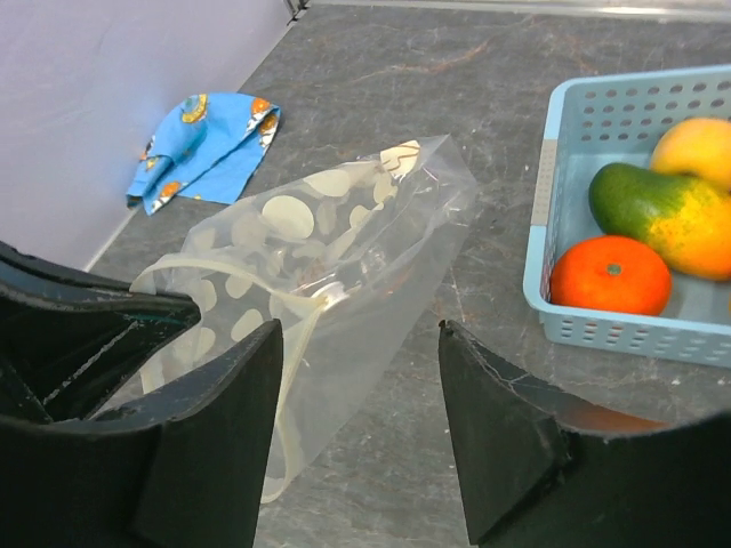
Suppose the image is mirrored so that its left and right trade places. Is the basket at pixel <608, 119> then on the left or right side? left
To spot the basket at pixel <608, 119> near the end of an edge-to-edge sweep of the photo, should the sweep begin at the right or left edge? left
Which side border of the image, left or right, has less space between it and the orange toy fruit at pixel <608, 273>? right
